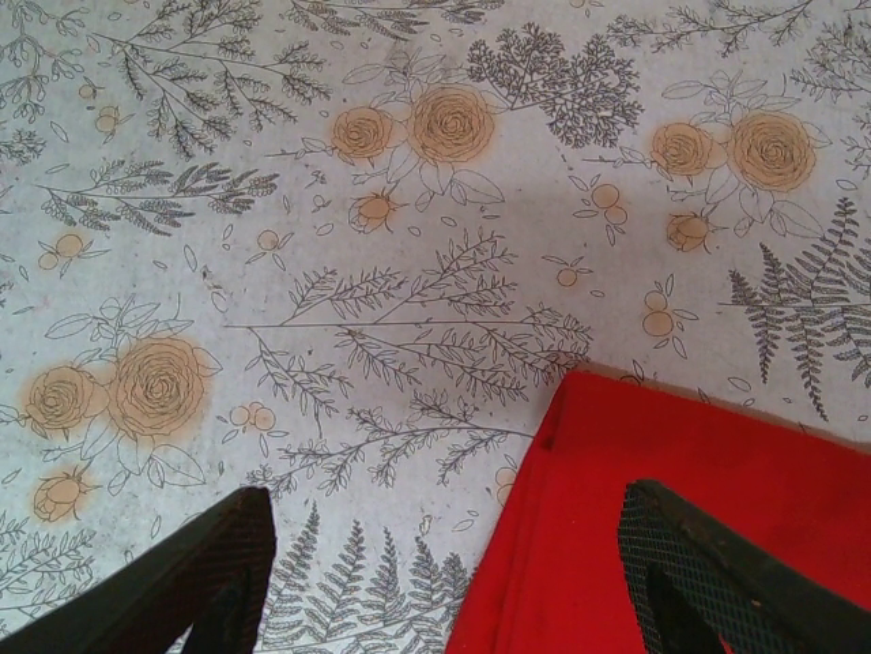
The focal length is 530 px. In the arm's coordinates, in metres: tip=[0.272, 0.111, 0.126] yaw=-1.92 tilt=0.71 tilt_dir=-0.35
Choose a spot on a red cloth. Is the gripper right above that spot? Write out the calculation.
Red cloth: pixel (549, 592)
Where the gripper would land: (448, 483)
Error right in the image ≈ 0.035 m
Error up in the image ≈ -0.037 m
Image right, in the arm's axes = (cos(yaw), sin(yaw)) = (cos(-1.92), sin(-1.92)) = (-0.342, -0.940)
Image up, in the arm's axes = (-sin(yaw), cos(yaw)) = (0.940, -0.342)
Move = error right * image right + error up * image up = 0.035 * (-0.342, -0.940) + (-0.037) * (0.940, -0.342) = (-0.047, -0.020) m
Target = tip + move = (0.272, 0.111) + (-0.047, -0.020) = (0.225, 0.091) m
Distance to move = sqrt((-0.047)^2 + (-0.020)^2) = 0.051 m
Lined up (within 0.02 m)? 0.051 >= 0.02, so no
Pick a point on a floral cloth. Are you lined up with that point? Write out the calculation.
Floral cloth: pixel (321, 239)
Where the gripper would land: (448, 483)
Error right in the image ≈ -0.054 m
Error up in the image ≈ 0.104 m
Image right, in the arm's axes = (cos(yaw), sin(yaw)) = (cos(-1.92), sin(-1.92)) = (-0.342, -0.940)
Image up, in the arm's axes = (-sin(yaw), cos(yaw)) = (0.940, -0.342)
Move = error right * image right + error up * image up = -0.054 * (-0.342, -0.940) + 0.104 * (0.940, -0.342) = (0.116, 0.015) m
Target = tip + move = (0.272, 0.111) + (0.116, 0.015) = (0.388, 0.126) m
Distance to move = sqrt(0.116^2 + 0.015^2) = 0.117 m
Lined up (within 0.02 m)? 0.117 >= 0.02, so no
